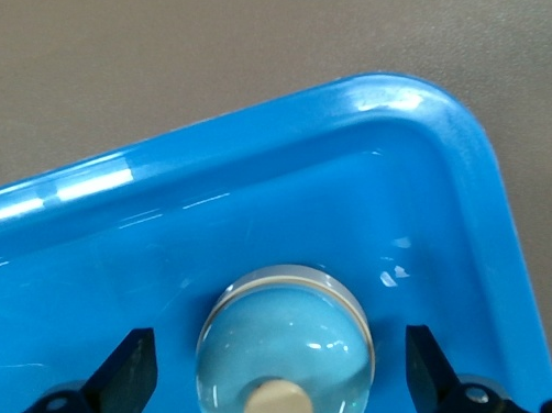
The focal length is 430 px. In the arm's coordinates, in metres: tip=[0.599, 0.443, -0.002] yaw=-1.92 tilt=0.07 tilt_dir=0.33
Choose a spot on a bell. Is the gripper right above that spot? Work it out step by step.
Bell: pixel (284, 344)
Where the gripper would land: (280, 334)
Gap right in the image: about 0.005 m
Gap up in the image: about 0.012 m, after correcting for the viewing angle (in raw pixels, the point is below the landing spot)
Image right, in the arm's axes = (cos(yaw), sin(yaw)) = (cos(-1.92), sin(-1.92)) = (-0.342, -0.940)
Image up, in the arm's axes = (-sin(yaw), cos(yaw)) = (0.940, -0.342)
Move = gap right * image right + gap up * image up = 0.005 * (-0.342, -0.940) + 0.012 * (0.940, -0.342) = (0.010, -0.009) m
New position = tip + move = (0.599, 0.443) + (0.010, -0.009) = (0.609, 0.434) m
Length of the move = sqrt(0.010^2 + (-0.009)^2) = 0.013 m
Lined up (within 0.02 m)? 0.013 < 0.02, so yes
